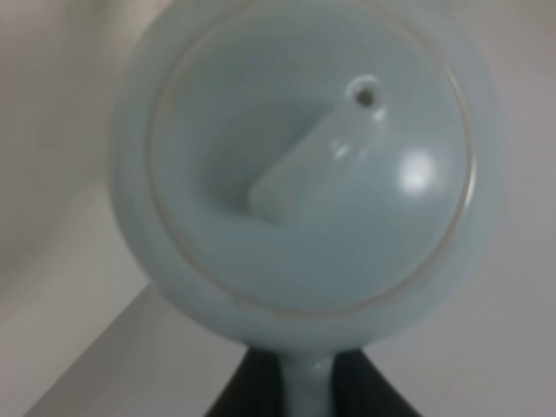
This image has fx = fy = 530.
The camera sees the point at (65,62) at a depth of 187 mm.
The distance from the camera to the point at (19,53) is 170 mm.
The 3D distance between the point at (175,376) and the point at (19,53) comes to 255 mm.
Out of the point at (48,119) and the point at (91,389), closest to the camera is the point at (48,119).
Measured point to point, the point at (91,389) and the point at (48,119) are 232 mm apart.
